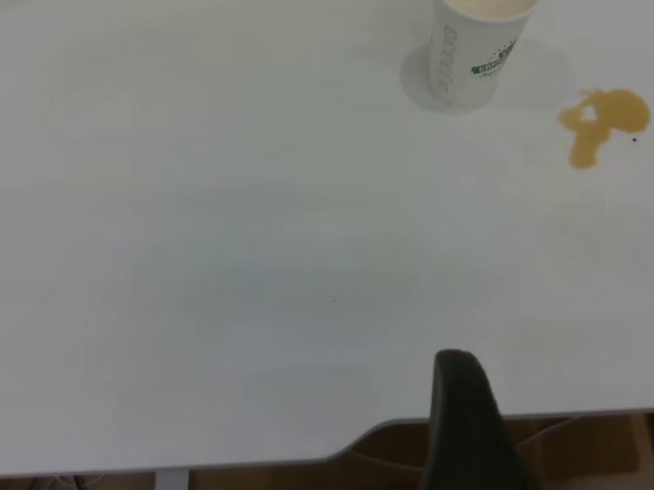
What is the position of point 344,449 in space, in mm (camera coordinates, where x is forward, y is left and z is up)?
(456, -8, -144)

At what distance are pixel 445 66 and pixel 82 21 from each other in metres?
0.37

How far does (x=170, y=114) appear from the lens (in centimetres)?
59.1

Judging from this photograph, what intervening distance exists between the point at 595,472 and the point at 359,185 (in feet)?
3.28

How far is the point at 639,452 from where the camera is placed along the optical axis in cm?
128.3

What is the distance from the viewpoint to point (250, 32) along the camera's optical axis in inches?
25.16

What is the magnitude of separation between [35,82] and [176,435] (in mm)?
374

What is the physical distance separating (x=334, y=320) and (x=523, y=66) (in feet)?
1.06

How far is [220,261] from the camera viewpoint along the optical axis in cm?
52.3

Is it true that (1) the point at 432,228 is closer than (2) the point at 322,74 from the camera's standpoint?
Yes

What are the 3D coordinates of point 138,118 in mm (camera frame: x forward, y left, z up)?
(588, 182, 125)

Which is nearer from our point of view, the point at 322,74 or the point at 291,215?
the point at 291,215

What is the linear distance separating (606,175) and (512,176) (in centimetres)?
8.4

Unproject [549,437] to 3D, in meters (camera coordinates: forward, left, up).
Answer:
(1.293, -0.440, -0.380)

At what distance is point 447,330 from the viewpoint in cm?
49.8

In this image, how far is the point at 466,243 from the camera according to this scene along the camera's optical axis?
0.53 m

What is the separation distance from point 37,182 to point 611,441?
1.19m

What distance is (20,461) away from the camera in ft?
1.48

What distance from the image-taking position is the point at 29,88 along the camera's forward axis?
60.4cm

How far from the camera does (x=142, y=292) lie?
0.51 meters
